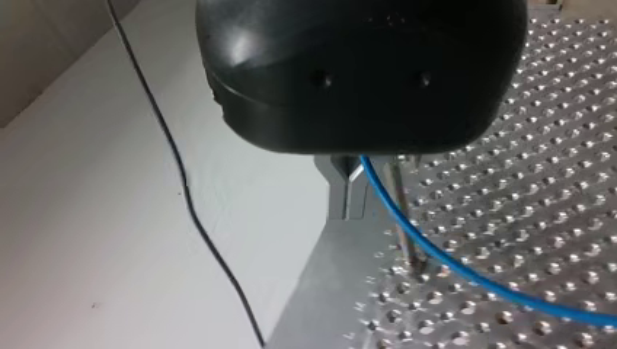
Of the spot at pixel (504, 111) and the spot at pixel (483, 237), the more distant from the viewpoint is the spot at pixel (504, 111).
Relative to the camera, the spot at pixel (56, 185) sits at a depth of 66.7 inches.
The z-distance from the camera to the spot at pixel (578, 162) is 12.4 inches.
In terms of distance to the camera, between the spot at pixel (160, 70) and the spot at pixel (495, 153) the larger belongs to the spot at pixel (160, 70).
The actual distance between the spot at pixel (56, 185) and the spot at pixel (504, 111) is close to 69.0 inches.
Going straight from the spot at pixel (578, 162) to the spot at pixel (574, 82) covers 3.5 inches.
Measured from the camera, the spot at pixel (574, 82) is 14.3 inches away.
